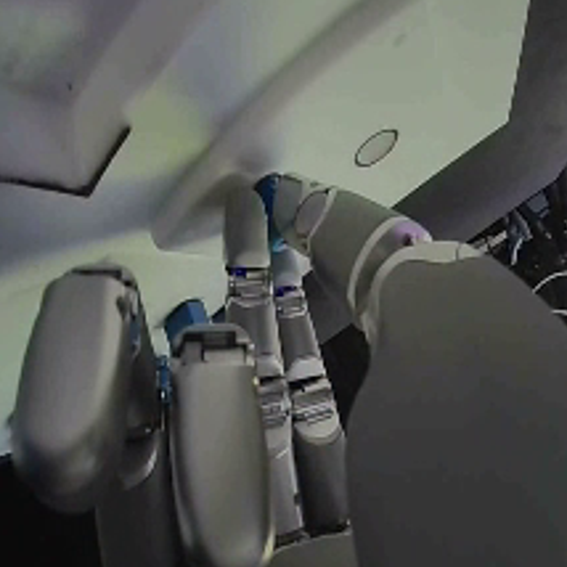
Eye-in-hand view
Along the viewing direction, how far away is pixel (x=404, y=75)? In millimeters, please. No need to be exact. approximately 117 millimeters
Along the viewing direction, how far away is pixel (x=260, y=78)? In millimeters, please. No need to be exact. approximately 99 millimeters
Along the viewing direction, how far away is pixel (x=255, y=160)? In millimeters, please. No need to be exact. approximately 122 millimeters
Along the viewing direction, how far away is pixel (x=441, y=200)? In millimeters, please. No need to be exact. approximately 304 millimeters
